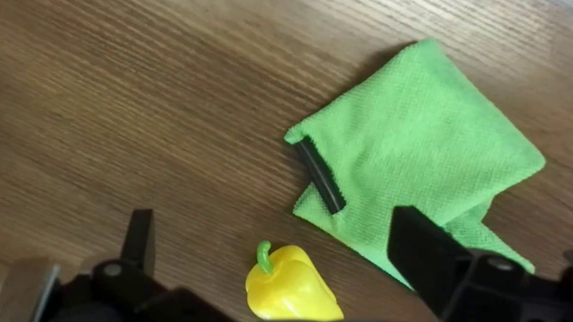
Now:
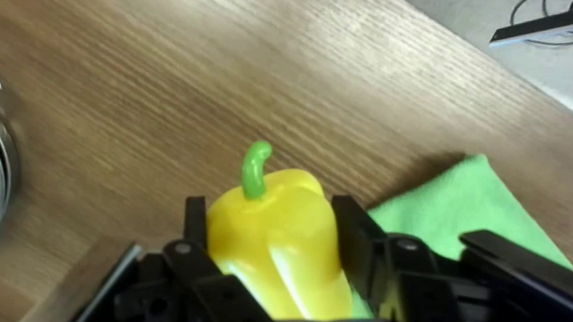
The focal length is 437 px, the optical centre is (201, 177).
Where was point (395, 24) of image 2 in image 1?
out of view
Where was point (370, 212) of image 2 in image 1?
[319, 112]
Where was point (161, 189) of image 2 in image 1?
[107, 108]
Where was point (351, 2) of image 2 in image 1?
out of view
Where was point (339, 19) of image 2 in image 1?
out of view
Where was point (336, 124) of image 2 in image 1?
[277, 24]
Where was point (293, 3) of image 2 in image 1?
out of view
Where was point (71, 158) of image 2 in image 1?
[14, 83]
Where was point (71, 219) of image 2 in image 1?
[23, 147]
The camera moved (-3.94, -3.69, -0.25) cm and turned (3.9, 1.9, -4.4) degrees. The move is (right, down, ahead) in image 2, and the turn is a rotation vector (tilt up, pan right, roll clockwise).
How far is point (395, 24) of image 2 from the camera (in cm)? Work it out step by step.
In image 1: out of view, so can't triangulate
Estimated depth ≈ 25.4 cm
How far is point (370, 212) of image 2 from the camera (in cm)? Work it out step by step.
In image 1: (319, 112)
Lens distortion: small
With the camera's turn undone = (319, 112) rotated by (-3.9, -1.9, 4.4) degrees = (306, 151)
Disparity in x = 306 − 370 = -64 px
Pixels from centre = 306 − 201 = 105 px
Depth = (focal length × move right − pixels from centre × move ahead) / disparity = (437 × (-3.94) − 105 × (-0.25)) / (-64) = (-1721.78 − (-26.25)) / (-64) = -1695.53 / (-64) = 26.5 cm
